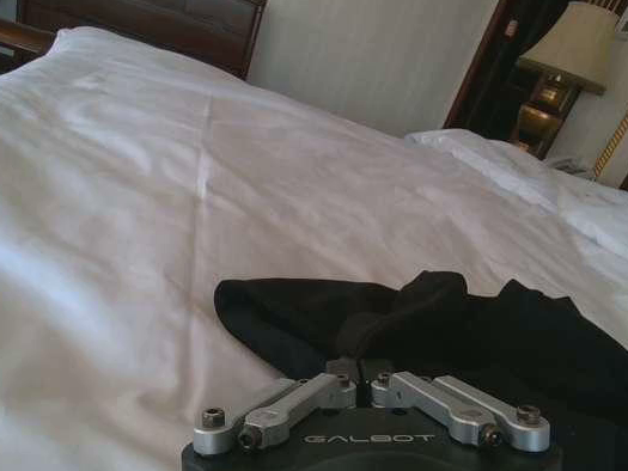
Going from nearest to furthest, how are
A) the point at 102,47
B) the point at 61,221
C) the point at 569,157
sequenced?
the point at 61,221
the point at 102,47
the point at 569,157

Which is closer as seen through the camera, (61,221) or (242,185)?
(61,221)

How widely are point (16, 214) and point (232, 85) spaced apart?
870 mm

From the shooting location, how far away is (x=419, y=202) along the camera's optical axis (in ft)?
2.506

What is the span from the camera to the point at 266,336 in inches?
10.96

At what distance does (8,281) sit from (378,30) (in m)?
3.328

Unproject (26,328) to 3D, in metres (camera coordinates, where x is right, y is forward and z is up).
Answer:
(-0.155, 0.256, -0.050)

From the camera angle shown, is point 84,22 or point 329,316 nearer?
point 329,316

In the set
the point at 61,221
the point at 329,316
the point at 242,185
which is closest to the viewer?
the point at 329,316

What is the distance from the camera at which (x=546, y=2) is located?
10.362ft

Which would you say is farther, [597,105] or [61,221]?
[597,105]

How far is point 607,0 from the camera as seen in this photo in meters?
2.346

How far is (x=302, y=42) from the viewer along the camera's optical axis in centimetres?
317.6

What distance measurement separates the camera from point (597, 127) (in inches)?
88.21

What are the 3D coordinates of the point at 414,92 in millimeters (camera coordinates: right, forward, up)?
(735, 3470, 1041)

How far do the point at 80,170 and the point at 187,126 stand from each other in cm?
24.1

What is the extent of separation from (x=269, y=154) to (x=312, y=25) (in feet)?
8.954

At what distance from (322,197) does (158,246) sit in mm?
306

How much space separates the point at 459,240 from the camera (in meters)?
0.651

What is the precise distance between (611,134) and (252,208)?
2.231 meters

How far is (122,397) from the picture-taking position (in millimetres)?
222

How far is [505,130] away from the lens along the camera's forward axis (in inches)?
137.27

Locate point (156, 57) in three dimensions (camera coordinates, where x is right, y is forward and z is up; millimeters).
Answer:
(-359, 1103, 403)
